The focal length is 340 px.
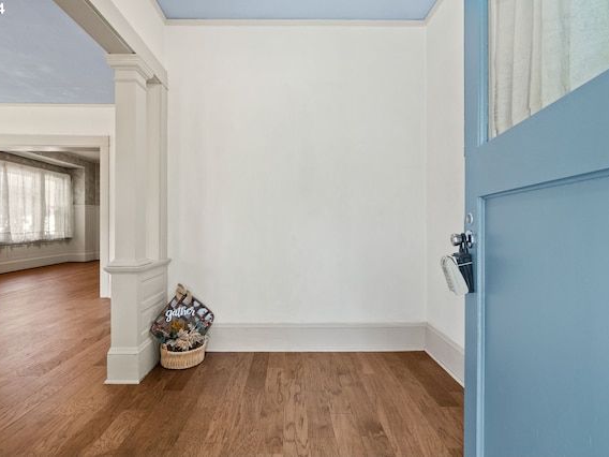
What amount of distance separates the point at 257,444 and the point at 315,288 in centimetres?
119

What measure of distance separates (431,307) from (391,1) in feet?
6.89

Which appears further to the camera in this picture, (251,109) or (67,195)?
(67,195)

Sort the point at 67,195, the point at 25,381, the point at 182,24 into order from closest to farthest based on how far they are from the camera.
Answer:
the point at 25,381 < the point at 182,24 < the point at 67,195

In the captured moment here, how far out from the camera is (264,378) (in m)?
1.99

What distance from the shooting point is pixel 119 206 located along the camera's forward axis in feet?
6.45

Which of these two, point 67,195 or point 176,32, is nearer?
point 176,32

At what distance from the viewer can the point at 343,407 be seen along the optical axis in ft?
5.48

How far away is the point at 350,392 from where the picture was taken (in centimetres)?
182

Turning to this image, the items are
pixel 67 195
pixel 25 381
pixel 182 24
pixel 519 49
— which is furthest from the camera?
pixel 67 195

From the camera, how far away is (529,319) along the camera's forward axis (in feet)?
2.52

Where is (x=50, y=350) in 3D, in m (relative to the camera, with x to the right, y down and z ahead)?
(-1.85, 0.89, 2.42)

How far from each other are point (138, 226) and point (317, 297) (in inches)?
50.7

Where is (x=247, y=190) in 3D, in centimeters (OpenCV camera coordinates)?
(-42, -27, 243)

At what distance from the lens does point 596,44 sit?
635 mm

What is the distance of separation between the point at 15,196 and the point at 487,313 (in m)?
8.62

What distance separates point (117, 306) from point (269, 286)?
974mm

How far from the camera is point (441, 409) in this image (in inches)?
65.2

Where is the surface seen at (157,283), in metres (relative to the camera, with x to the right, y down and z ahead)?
(-0.99, 0.37, 2.25)

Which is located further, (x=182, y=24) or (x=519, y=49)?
(x=182, y=24)

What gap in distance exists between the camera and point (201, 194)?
7.92 feet

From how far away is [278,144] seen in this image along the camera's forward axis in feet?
7.98

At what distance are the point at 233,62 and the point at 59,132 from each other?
318cm
